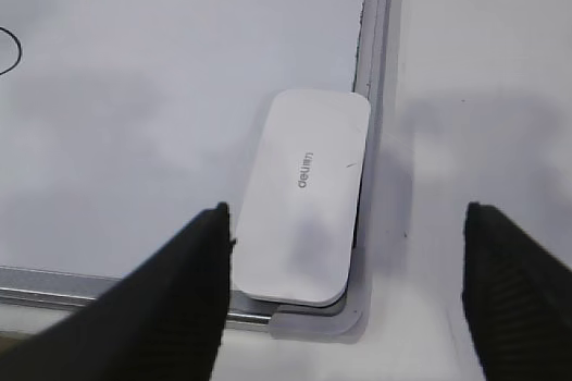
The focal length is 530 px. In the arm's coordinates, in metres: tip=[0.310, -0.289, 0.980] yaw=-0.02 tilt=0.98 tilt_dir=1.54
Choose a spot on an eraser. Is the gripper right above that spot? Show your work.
Eraser: pixel (302, 197)
Where the gripper would land: (335, 365)
Offset right in the picture ≈ -0.018 m
Offset up in the picture ≈ 0.078 m
Picture right, in the arm's axes = (cos(yaw), sin(yaw)) = (cos(-0.02), sin(-0.02)) = (1.000, -0.020)
Picture up, in the arm's axes = (-sin(yaw), cos(yaw)) = (0.020, 1.000)
Move = offset right × picture right + offset up × picture up = -0.018 × (1.000, -0.020) + 0.078 × (0.020, 1.000) = (-0.016, 0.078) m
Target = tip + move = (0.310, -0.289) + (-0.016, 0.078) = (0.294, -0.211) m
Length of the move = √((-0.016)² + 0.078²) = 0.080 m
Lined up (within 0.02 m)? 0.080 ≥ 0.02, so no
